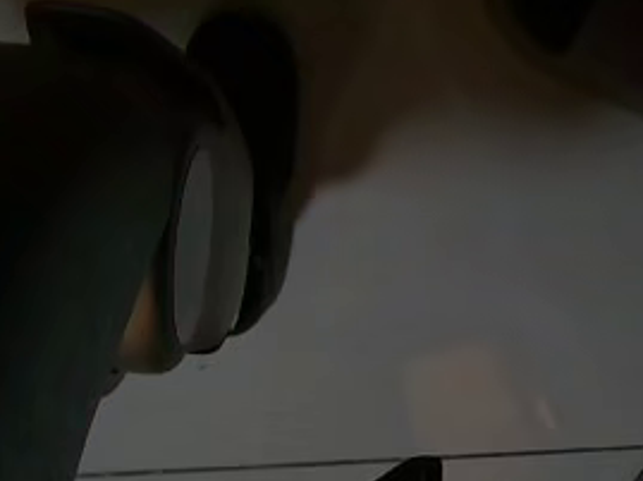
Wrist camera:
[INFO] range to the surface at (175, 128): 25.2 centimeters
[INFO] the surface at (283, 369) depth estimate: 65.2 centimeters
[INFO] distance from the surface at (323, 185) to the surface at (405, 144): 5.6 centimeters
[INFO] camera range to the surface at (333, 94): 59.5 centimeters
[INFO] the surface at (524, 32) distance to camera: 57.2 centimeters
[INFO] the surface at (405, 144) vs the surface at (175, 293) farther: the surface at (405, 144)
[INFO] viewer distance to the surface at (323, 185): 61.3 centimeters
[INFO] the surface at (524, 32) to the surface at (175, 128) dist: 36.8 centimeters
